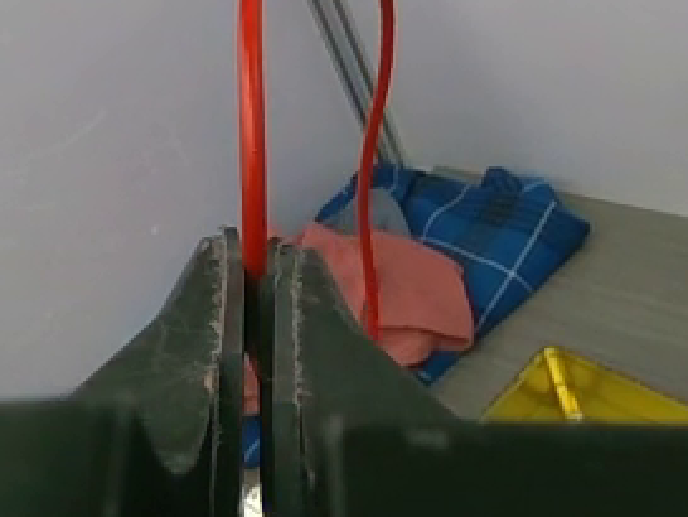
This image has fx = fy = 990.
* **pixel (x=475, y=329) range from camera:** 93.0cm
* **Distance (pixel (x=220, y=81), pixel (x=172, y=185)):** 11.6cm
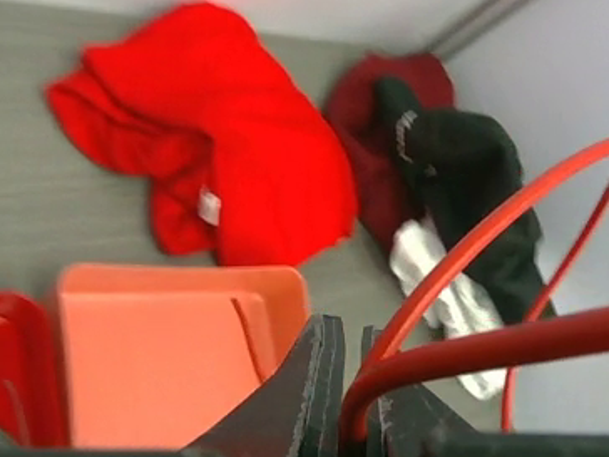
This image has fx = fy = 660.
* **pixel (x=263, y=221) range from camera:** 53.9cm
* **Distance (pixel (x=273, y=71), pixel (x=71, y=27)):** 17.0cm
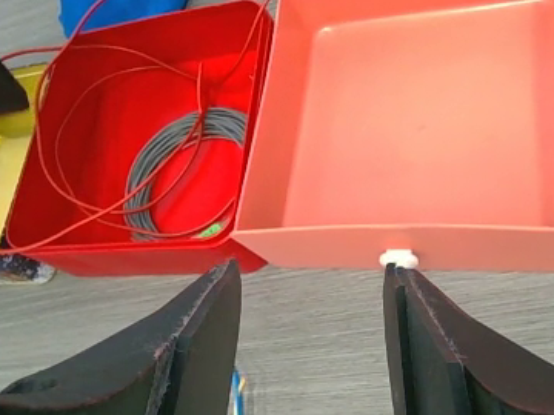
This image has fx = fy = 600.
* **pixel (x=260, y=357) range from camera:** 37.9cm
* **Distance (pixel (x=383, y=154), pixel (x=502, y=157)):** 7.6cm
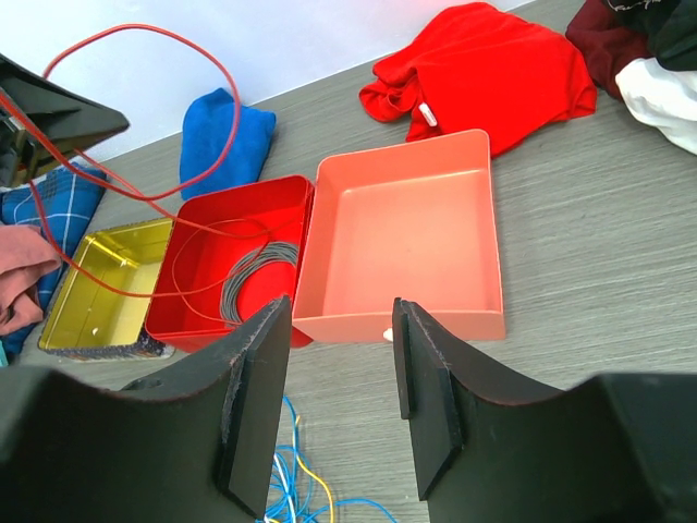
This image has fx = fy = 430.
* **pixel (x=351, y=206) range from camera:** 50.4cm
* **Distance (pixel (x=29, y=85), pixel (x=351, y=206)):** 31.2cm
